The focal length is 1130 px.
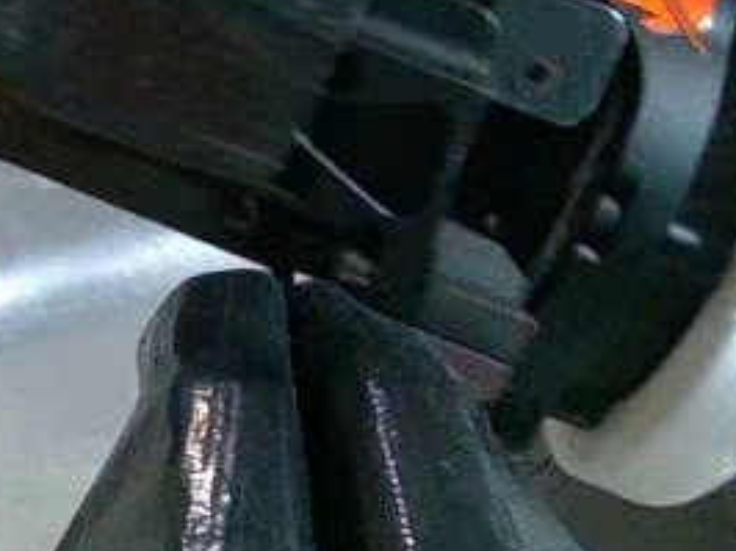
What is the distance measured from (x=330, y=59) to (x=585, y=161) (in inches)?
1.41

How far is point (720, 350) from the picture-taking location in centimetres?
11.7

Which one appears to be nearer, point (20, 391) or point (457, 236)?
point (457, 236)

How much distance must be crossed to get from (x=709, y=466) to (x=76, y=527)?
0.239 ft

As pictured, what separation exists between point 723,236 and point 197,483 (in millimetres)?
67

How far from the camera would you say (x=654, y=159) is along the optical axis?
0.371 ft

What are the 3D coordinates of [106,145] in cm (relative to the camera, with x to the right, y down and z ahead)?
(-2.4, -1.2, 10.1)

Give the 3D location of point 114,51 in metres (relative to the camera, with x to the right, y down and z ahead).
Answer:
(-0.022, -0.020, 0.096)

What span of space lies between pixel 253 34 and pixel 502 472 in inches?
1.62

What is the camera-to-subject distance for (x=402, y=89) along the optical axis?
9.5cm

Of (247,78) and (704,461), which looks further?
(704,461)

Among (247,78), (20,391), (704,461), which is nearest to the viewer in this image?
(247,78)

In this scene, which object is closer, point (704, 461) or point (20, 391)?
point (704, 461)

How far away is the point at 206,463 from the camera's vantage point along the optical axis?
70 millimetres

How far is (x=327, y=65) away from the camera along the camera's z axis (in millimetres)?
93

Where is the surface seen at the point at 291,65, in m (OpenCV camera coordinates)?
(-0.006, -0.017, 0.094)

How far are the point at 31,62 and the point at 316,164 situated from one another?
27 mm

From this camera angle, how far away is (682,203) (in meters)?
0.114

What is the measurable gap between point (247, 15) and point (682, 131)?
0.149 ft

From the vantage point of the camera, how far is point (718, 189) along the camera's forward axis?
0.115m

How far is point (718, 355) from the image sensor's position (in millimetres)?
117

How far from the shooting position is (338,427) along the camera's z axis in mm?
81

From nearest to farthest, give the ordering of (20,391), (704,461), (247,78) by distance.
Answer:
(247,78), (704,461), (20,391)
